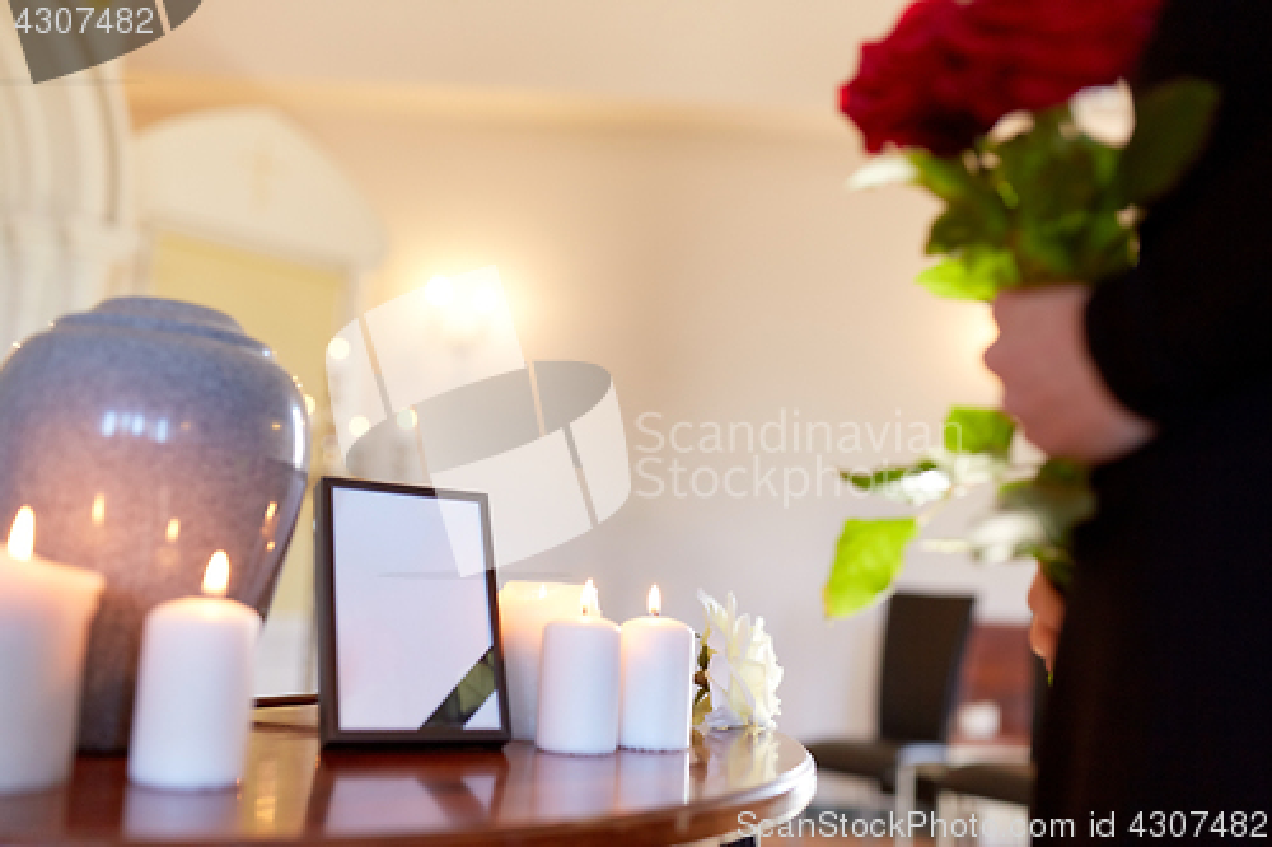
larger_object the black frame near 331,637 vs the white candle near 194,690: black frame
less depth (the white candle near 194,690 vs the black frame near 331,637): white candle
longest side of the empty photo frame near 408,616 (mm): 177
